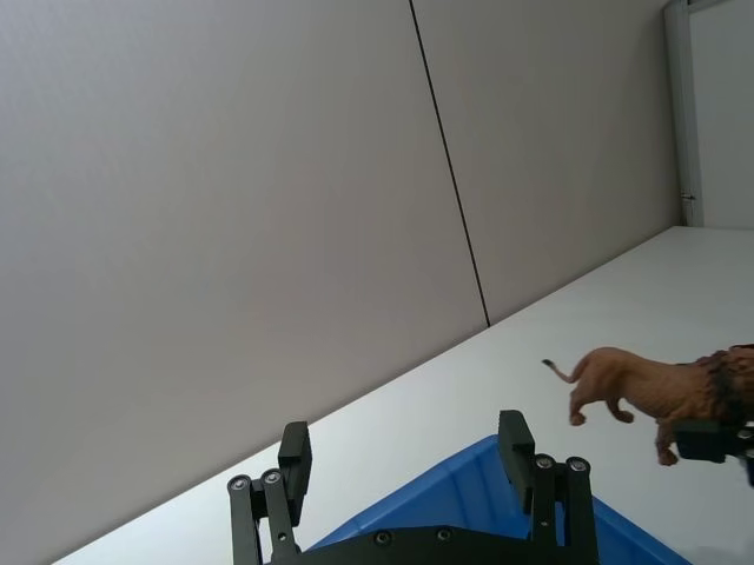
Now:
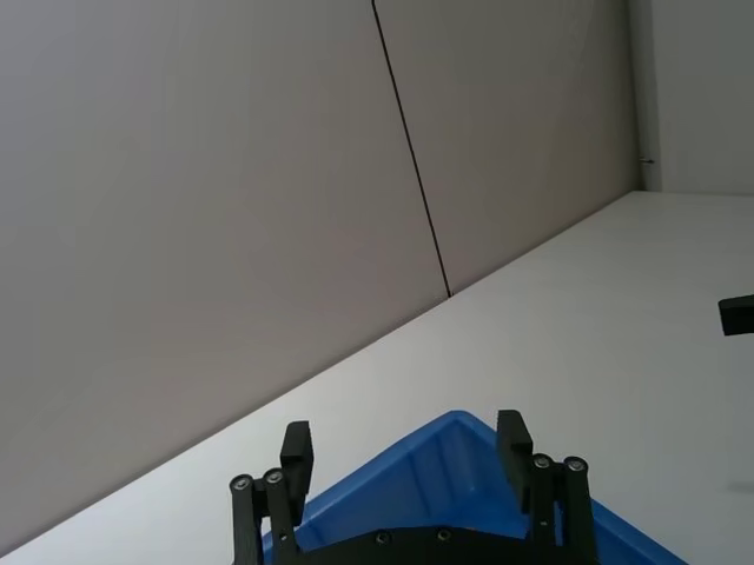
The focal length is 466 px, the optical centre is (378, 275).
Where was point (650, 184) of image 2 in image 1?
[692, 219]
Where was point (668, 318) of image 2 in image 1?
[710, 354]
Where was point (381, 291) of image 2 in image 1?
[421, 318]
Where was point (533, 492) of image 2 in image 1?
on the gripper
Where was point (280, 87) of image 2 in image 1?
[335, 126]
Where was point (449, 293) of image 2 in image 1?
[488, 323]
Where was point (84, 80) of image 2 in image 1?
[164, 121]
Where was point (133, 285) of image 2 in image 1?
[195, 305]
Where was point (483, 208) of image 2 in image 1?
[522, 241]
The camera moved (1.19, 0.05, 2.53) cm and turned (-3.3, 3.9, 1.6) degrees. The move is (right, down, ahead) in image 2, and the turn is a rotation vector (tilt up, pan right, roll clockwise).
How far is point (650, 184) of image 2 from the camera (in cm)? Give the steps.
In image 1: (692, 219)
Lens distortion: small
Corrected for the turn = (692, 219) rotated by (3.3, -3.9, -1.6) degrees = (648, 186)
Disparity in x = 648 − 650 = -2 px, too small to triangulate
Estimated depth ≈ 78.5 cm
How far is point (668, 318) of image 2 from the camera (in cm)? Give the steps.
In image 1: (710, 354)
Lens distortion: small
Corrected for the turn = (710, 354) rotated by (3.3, -3.9, -1.6) degrees = (664, 315)
Disparity in x = 664 − 668 = -4 px, too small to triangulate
Estimated depth ≈ 46.6 cm
